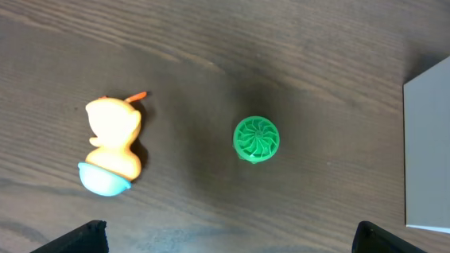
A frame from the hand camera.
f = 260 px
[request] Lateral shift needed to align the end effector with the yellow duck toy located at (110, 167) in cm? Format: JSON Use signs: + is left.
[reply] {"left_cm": 11.3}
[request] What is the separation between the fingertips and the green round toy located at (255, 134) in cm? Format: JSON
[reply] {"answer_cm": 19.8}
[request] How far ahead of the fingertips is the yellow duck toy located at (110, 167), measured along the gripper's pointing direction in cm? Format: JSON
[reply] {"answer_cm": 14.4}
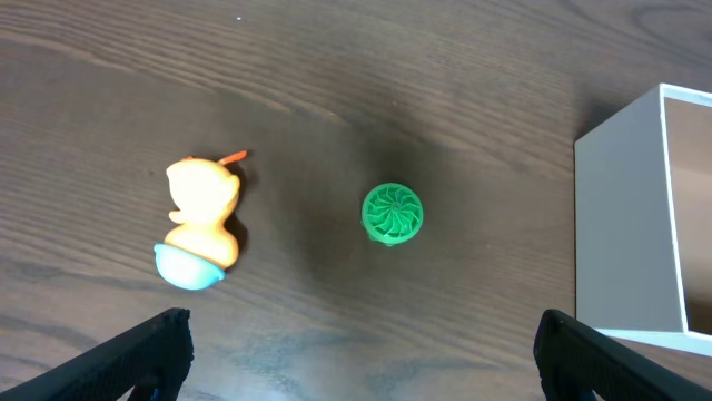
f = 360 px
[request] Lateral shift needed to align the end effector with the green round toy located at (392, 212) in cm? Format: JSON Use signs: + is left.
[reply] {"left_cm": -2.8}
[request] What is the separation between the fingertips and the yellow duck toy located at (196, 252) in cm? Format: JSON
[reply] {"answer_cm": 20.3}
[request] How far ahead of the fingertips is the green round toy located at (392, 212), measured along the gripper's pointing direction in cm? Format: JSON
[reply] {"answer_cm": 19.4}
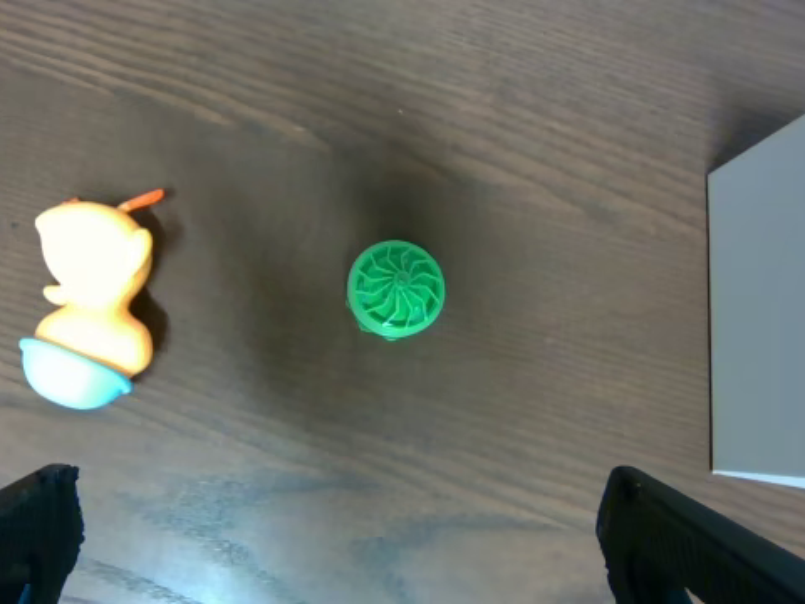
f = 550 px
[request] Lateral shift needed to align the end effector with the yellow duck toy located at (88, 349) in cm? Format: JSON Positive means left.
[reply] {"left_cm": 11.2}
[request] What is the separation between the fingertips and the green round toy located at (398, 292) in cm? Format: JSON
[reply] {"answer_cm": 19.4}
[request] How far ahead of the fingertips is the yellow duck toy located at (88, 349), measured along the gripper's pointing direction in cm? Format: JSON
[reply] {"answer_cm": 14.4}
